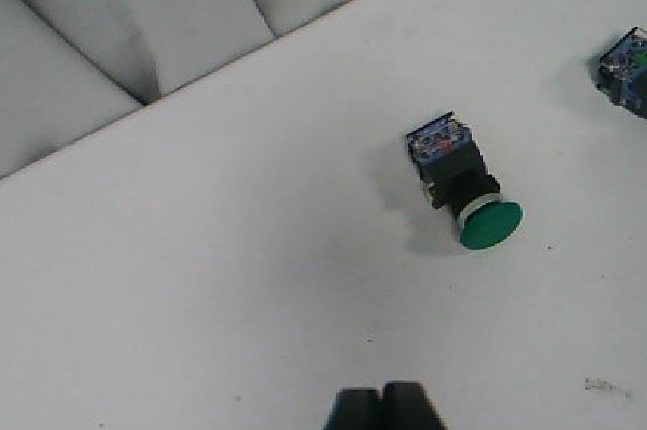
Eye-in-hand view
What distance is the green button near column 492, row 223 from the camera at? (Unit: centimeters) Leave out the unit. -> 40.1
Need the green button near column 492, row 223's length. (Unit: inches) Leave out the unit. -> 1.5
